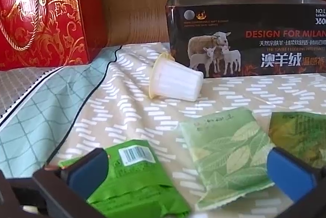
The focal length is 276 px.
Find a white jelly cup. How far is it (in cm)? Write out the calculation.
Location: (175, 82)
Edges: (149, 75), (203, 78)
Span in pixels = √((203 − 149)² + (78 − 75)²) = 54 px
Physical span ≈ 5.0 cm
Depth = focal length × physical span / span in pixels = 276 × 5.0 / 54 = 25.6 cm
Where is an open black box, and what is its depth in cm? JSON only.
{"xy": [253, 36], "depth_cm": 29.2}
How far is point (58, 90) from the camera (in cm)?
29.4
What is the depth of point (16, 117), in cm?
23.7
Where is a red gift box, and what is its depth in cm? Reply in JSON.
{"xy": [36, 3], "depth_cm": 33.3}
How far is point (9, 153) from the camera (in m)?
0.189
